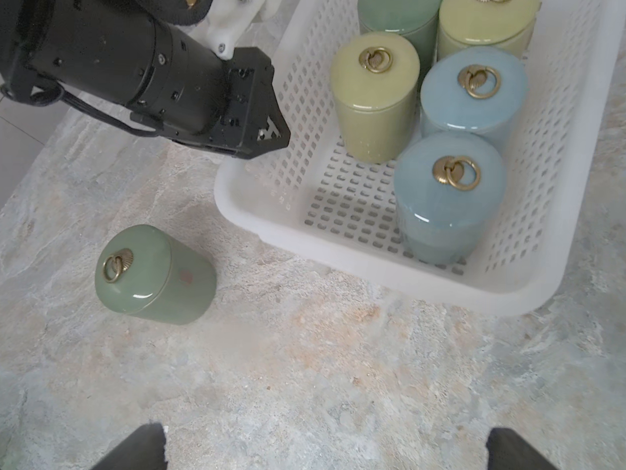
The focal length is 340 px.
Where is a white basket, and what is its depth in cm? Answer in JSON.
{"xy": [316, 200], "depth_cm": 37.5}
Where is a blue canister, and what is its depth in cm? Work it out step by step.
Location: (449, 171)
Endpoints: (396, 203), (504, 190)
Size in pixels = √((504 − 396)² + (203 − 190)²) = 109 px
Real size ≈ 7.6 cm
Distance from the camera = focal length × real size ÷ size in pixels = 340 × 7.6 ÷ 109 = 23.7 cm
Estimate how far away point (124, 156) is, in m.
0.490
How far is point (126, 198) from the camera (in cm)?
46.3
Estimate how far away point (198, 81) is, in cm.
22.1
